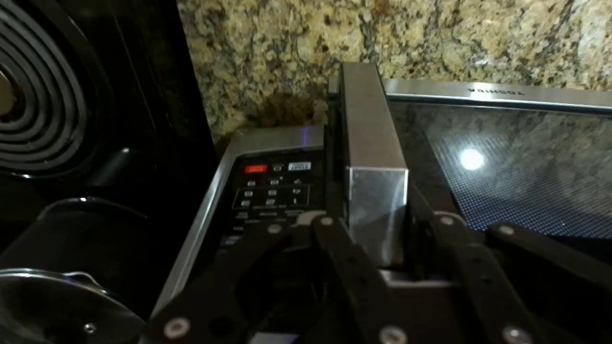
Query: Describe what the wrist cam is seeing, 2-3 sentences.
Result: The camera looks down past a dark gripper with visible screws at a microwave with a silver handle and a keypad. To the left is a black stovetop with a coil burner and a pot with a glass lid. A speckled granite-like surface runs along the top of the view.
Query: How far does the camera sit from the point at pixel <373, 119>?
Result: 0.179 m.
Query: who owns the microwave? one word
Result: Unknown
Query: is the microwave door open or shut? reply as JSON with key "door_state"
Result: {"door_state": "shut"}
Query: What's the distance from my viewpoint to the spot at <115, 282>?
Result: I'd say 0.352 m.
